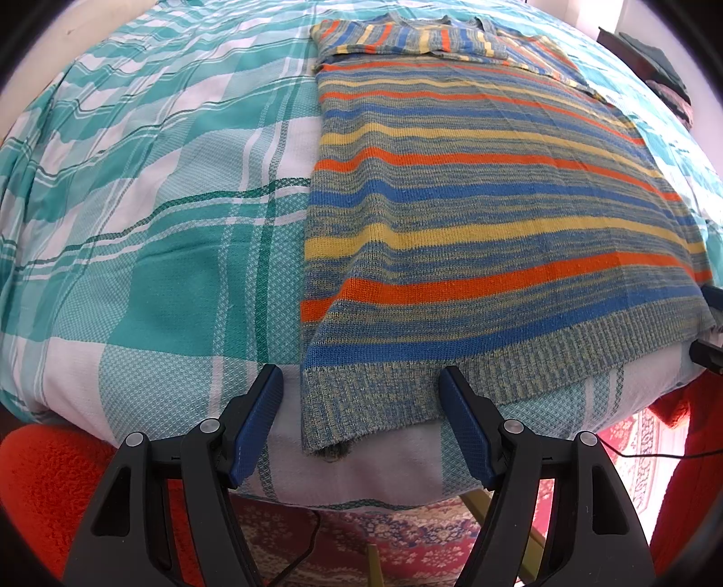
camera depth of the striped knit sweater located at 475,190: 11.9 cm
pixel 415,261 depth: 10.9 cm
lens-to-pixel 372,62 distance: 18.4 cm
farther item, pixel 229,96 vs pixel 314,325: pixel 229,96
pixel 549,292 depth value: 10.0 cm
